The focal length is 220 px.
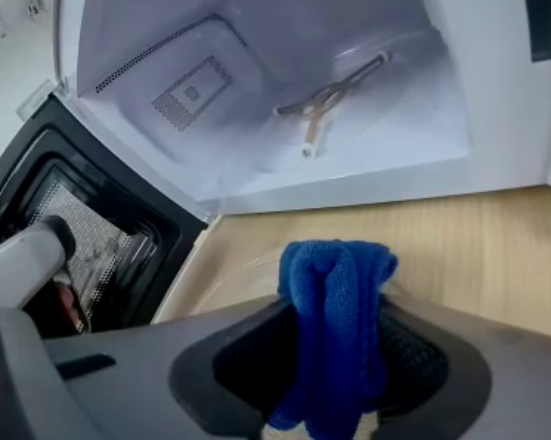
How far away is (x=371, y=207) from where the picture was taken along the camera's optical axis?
15.6 centimetres

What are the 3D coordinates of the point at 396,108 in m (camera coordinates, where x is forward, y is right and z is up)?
(0.135, 0.087, 0.083)

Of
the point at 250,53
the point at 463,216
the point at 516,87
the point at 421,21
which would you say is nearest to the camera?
the point at 516,87

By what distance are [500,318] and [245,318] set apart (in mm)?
115

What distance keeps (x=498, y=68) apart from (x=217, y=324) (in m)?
0.135

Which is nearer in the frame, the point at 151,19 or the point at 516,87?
the point at 516,87

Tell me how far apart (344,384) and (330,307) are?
0.040 meters

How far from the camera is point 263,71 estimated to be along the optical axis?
34.8 cm

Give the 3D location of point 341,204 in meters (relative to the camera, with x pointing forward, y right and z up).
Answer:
(0.153, 0.047, 0.011)

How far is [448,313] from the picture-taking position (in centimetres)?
7.1

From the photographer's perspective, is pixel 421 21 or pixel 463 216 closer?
pixel 463 216

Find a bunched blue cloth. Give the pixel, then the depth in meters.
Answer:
[333,291], 0.098 meters

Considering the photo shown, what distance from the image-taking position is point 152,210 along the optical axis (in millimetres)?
261

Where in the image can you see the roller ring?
[325, 96]

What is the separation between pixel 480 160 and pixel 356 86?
0.178 meters

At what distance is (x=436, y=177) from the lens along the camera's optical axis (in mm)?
93

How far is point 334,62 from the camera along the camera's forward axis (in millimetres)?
279

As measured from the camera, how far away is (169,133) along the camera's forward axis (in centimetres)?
27.8

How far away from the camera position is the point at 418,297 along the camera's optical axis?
0.336 ft
